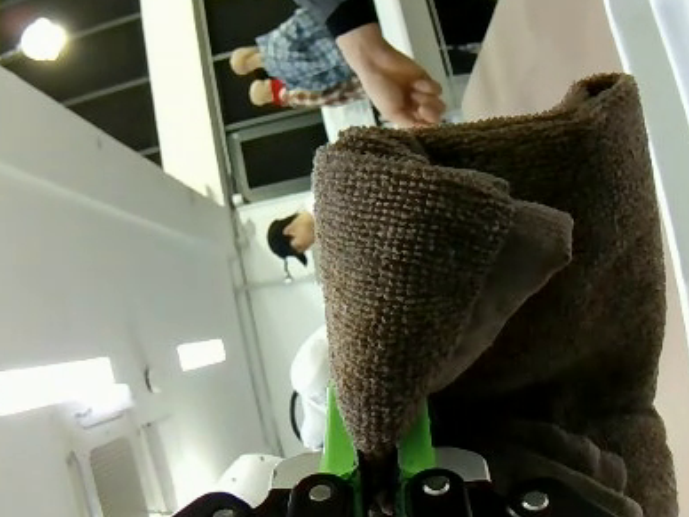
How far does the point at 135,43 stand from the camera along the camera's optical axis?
17.552ft

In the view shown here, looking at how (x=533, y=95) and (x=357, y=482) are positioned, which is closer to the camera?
(x=357, y=482)

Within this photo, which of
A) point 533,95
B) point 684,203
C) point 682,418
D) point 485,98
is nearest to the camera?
point 684,203

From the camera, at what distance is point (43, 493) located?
235.3 centimetres

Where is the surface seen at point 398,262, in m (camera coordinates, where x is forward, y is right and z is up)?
(0.104, 0.009, -0.001)

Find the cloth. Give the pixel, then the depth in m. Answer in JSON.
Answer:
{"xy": [496, 297], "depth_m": 0.114}

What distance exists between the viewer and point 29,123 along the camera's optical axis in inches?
114.96

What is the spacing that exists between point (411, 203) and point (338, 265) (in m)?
0.018

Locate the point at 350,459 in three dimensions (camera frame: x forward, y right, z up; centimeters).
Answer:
(11.2, 0.1, -3.6)

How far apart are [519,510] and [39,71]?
19.900 feet

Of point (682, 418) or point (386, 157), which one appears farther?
point (682, 418)

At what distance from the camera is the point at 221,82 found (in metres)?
5.669

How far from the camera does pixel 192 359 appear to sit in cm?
451.0

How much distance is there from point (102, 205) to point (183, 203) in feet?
5.013

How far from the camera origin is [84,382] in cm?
294.6

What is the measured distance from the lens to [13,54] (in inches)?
199.27

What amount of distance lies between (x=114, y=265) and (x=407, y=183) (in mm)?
3762

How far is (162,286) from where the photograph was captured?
426.1 cm
